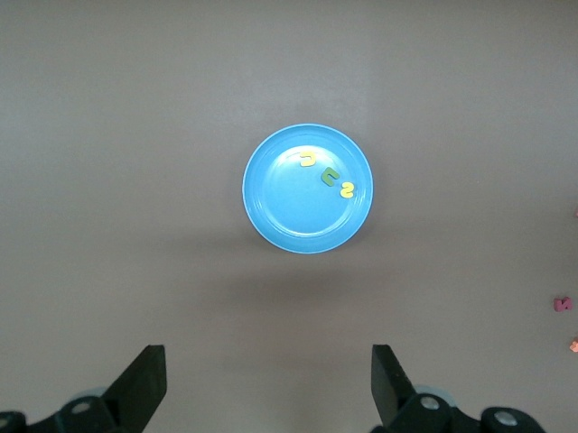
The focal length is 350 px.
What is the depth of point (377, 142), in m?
0.54
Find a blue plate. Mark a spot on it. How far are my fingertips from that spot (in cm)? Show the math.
Where the fingertips would meet: at (269, 352), depth ≈ 16.4 cm
Blue plate: at (289, 207), depth ≈ 54.9 cm
Ahead = object depth - fingertip depth = 54.9 - 16.4 = 38.5 cm
Right of the fingertips ≈ 0.7 cm
Down from the fingertips ≈ -8.2 cm
Distance = √(ahead² + right² + down²) = √(38.5² + 0.7² + (-8.2)²) = 39.4 cm
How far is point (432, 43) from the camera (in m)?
0.52
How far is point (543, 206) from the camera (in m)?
0.56
